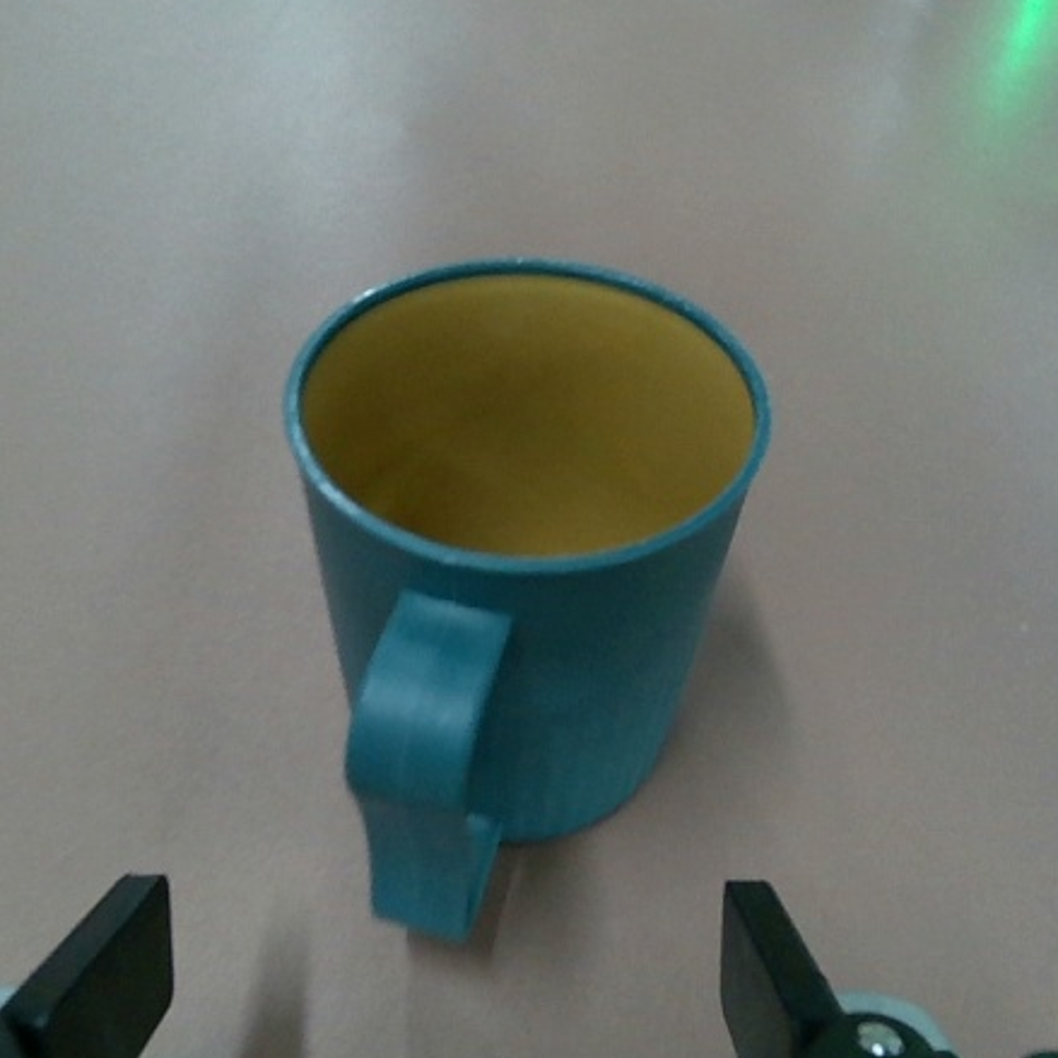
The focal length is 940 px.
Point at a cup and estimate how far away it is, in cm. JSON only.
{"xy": [531, 437], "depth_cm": 20.3}
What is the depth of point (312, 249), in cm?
35.7
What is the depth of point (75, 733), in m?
0.210
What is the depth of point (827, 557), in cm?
25.4
